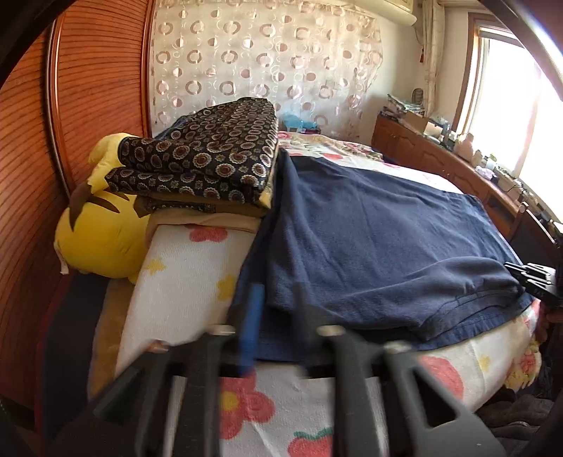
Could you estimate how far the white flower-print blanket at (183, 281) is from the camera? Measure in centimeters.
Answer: 16.2
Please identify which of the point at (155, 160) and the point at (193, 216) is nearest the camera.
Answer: point at (155, 160)
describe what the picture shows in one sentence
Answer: A dark blue garment is spread on a bed with a floral sheet, next to a stack of patterned pillows and a yellow plush toy, with blurry gripper fingers in the foreground.
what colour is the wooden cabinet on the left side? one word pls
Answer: Brown
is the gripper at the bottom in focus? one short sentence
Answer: No, the gripper fingers at the bottom are blurry.
